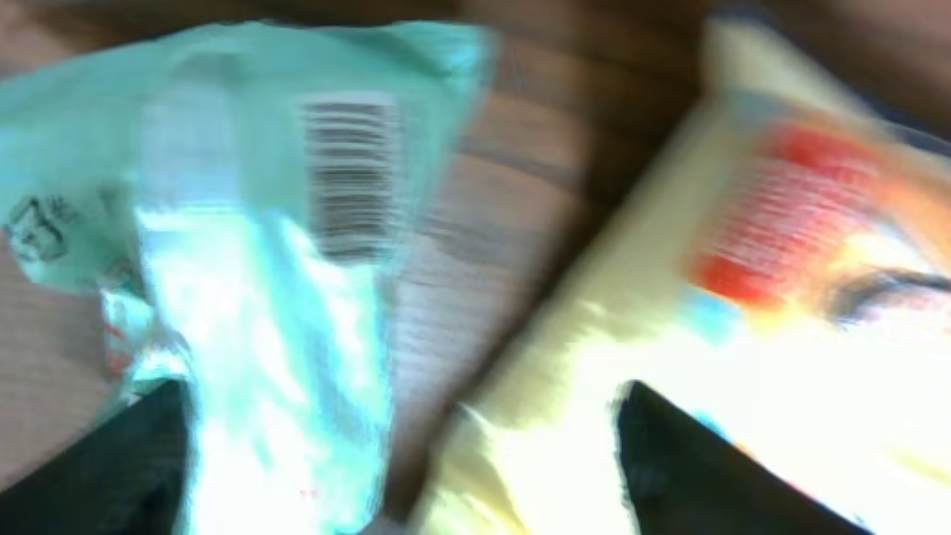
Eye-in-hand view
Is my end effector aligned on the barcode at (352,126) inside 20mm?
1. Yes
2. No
2
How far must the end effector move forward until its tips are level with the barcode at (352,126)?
0.3in
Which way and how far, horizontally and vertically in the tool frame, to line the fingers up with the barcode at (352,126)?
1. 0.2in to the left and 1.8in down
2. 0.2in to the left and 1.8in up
2
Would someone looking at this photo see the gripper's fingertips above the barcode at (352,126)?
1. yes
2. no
2
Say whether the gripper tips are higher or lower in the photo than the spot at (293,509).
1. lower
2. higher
2
